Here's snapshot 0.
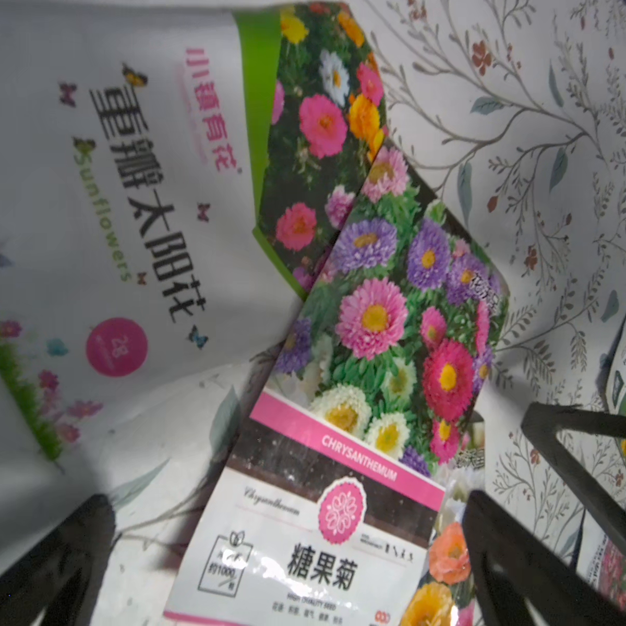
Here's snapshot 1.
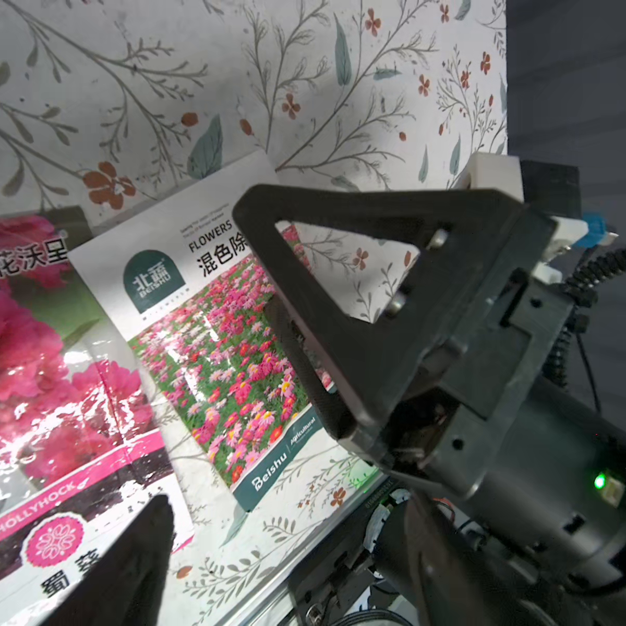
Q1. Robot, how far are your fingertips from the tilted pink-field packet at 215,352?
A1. 108 mm

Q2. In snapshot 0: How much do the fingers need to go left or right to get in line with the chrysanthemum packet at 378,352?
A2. right: 40 mm

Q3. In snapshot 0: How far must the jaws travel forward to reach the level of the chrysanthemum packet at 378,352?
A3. 62 mm

